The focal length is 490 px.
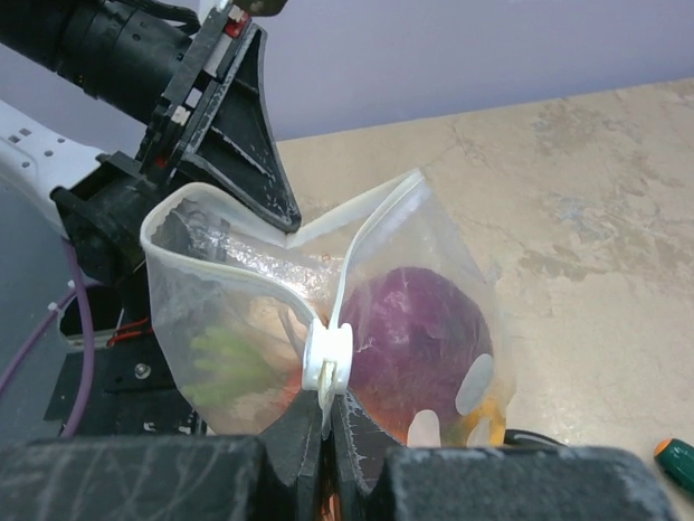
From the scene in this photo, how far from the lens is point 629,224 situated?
1.557 feet

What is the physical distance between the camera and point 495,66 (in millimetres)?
634

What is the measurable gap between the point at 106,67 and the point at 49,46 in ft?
0.089

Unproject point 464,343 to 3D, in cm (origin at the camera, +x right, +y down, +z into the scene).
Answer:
(4.5, 3.2, 18.6)

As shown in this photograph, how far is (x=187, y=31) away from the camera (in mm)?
272

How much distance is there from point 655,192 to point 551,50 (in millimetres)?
240

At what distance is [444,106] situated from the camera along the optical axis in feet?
2.183

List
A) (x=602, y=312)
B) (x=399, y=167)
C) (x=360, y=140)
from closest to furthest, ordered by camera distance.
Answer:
(x=602, y=312), (x=399, y=167), (x=360, y=140)

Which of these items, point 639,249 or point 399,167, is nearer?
point 639,249

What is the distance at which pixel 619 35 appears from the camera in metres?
0.619

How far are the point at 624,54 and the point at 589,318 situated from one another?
42.1 centimetres

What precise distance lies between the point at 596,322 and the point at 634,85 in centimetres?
43.2

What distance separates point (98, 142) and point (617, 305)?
0.663m

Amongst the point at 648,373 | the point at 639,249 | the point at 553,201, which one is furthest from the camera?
the point at 553,201

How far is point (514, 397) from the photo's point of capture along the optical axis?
363 millimetres

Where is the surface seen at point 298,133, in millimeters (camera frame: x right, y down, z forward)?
(-67, -177, 679)

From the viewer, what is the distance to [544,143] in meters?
0.582

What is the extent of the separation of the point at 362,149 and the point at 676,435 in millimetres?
438

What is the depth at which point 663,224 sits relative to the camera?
0.469 meters

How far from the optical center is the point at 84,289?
1.319 feet

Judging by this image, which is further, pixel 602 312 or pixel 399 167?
pixel 399 167

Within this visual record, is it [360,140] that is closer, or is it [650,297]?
[650,297]

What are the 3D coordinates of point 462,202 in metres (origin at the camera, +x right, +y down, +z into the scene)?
(0.123, -0.061, 0.524)
